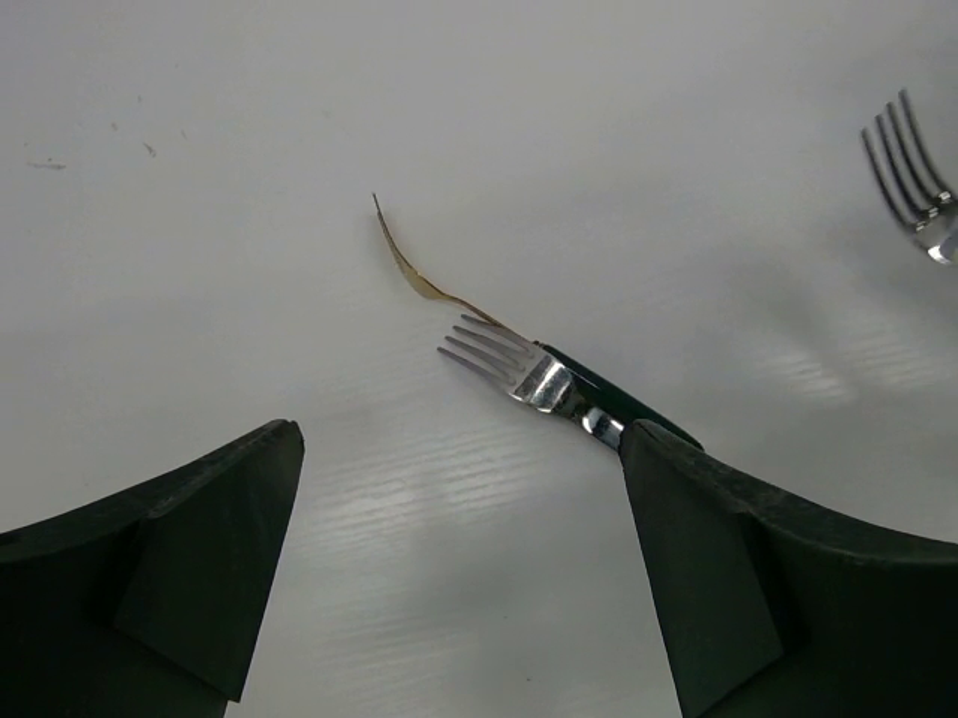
From the fingertips, the distance to the slim gold utensil at <421, 284> comes to 6in.
The camera is separated from the dark green-handled fork at <524, 367> by 11in.
To line the gripper up with the dark green-handled fork at <524, 367>, it needs to move 1in right.
